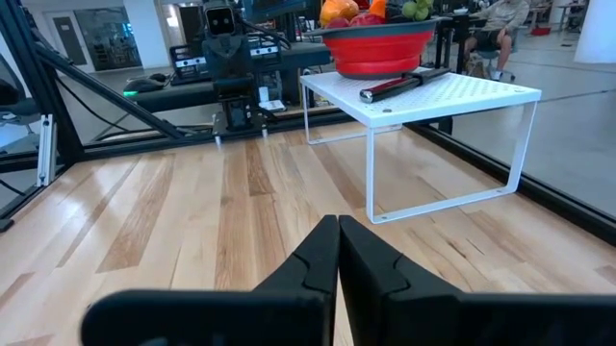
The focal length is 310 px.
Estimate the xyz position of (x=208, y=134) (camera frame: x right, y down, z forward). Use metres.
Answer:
(-0.228, -0.092, 0.711)

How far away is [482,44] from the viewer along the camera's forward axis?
3656 mm

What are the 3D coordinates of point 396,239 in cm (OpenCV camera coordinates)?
(9.9, 7.4, 35.3)

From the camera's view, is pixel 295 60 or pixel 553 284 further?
pixel 295 60

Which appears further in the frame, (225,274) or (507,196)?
(507,196)

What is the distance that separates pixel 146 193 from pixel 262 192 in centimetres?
19.7

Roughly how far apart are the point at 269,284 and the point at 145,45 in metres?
4.890

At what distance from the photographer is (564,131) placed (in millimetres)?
2787

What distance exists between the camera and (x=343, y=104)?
38.8 centimetres

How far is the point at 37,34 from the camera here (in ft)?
1.893

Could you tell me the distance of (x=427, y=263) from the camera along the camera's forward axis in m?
0.315

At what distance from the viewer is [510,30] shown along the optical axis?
354.3 cm

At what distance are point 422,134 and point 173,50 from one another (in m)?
0.495

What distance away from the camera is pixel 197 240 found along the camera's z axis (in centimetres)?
38.6

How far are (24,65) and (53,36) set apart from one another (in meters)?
4.383

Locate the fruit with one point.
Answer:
[374,10]

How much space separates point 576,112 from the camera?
3.178m

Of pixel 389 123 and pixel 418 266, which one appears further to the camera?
pixel 389 123
